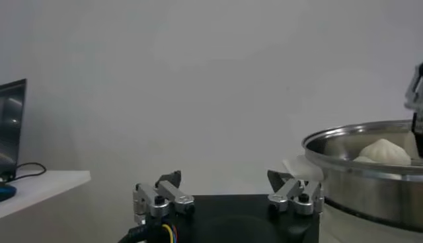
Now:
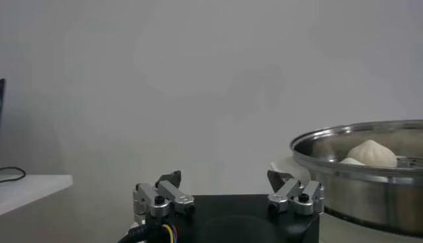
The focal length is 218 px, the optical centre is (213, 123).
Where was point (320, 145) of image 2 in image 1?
[333, 144]
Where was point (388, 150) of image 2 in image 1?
[401, 149]
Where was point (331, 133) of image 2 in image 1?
[343, 132]
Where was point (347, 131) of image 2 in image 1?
[360, 130]
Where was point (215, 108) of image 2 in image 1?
[225, 107]
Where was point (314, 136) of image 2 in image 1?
[327, 135]
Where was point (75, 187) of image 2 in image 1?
[91, 182]
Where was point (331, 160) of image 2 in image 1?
[344, 158]
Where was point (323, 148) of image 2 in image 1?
[335, 146]
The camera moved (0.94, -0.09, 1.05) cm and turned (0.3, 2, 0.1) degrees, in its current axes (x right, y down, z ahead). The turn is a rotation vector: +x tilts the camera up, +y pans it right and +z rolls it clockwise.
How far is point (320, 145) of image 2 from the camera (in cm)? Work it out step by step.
Same point in image 1: (333, 144)
Lens distortion: small
With the camera's turn undone = (333, 144) rotated by (-0.3, -2, -0.1) degrees = (323, 145)
Disparity in x = 323 − 320 = 3 px, too small to triangulate
Estimated depth ≈ 45.9 cm
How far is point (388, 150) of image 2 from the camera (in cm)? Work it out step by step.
Same point in image 1: (401, 149)
Lens distortion: small
With the camera's turn undone = (401, 149) rotated by (-0.3, -2, -0.1) degrees = (388, 149)
Disparity in y = 149 − 150 = -1 px, too small to triangulate
Estimated depth ≈ 38.4 cm
